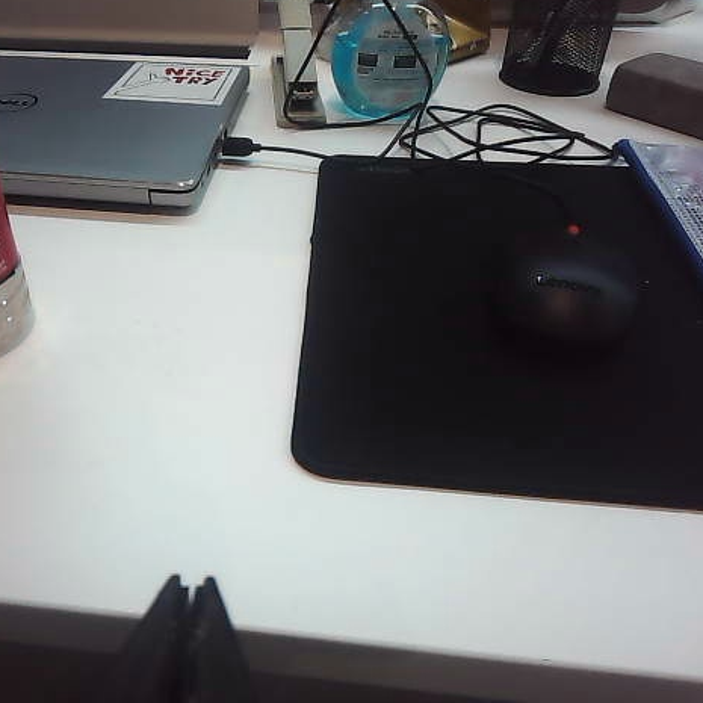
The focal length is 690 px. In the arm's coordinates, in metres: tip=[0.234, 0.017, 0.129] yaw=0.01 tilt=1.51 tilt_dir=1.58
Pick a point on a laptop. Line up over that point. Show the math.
Laptop: at (91, 121)
Going straight down, the gripper lands: below the picture
Offset right in the picture ≈ -0.116 m
Offset up in the picture ≈ 0.418 m
Picture right, in the arm's axes = (cos(yaw), sin(yaw)) = (cos(0.01), sin(0.01)) = (1.000, 0.010)
Picture up, in the arm's axes = (-sin(yaw), cos(yaw)) = (-0.010, 1.000)
Move = offset right × picture right + offset up × picture up = -0.116 × (1.000, 0.010) + 0.418 × (-0.010, 1.000) = (-0.120, 0.417) m
Target = tip + move = (0.234, 0.017) + (-0.120, 0.417) = (0.114, 0.434) m
Length of the move = √((-0.120)² + 0.417²) = 0.434 m
Lined up to begin with (within 0.02 m)? 0.434 ≥ 0.02, so no
